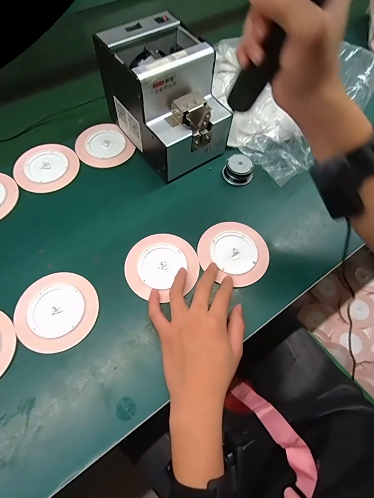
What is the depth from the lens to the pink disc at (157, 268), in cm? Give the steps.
Edges: (124, 268), (199, 268)
Actual size across the view ~ 10.6 cm
Size in the image = 199 - 124 = 75 px
Focal length ~ 280 px
Distance from the camera = focal length * actual size / size in the image = 280 * 10.6 / 75 = 39.6 cm
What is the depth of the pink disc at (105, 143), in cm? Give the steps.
Edges: (74, 146), (135, 146)
Actual size across the view ~ 10.5 cm
Size in the image = 135 - 74 = 61 px
Distance from the camera = focal length * actual size / size in the image = 280 * 10.5 / 61 = 48.2 cm
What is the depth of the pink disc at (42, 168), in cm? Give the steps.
Edges: (13, 168), (79, 168)
Actual size across the view ~ 10.9 cm
Size in the image = 79 - 13 = 66 px
Distance from the camera = focal length * actual size / size in the image = 280 * 10.9 / 66 = 46.2 cm
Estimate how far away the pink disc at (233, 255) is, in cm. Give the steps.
Edges: (197, 253), (269, 254)
Actual size across the view ~ 10.5 cm
Size in the image = sqrt((269 - 197)**2 + (254 - 253)**2) = 72 px
Distance from the camera = focal length * actual size / size in the image = 280 * 10.5 / 72 = 40.8 cm
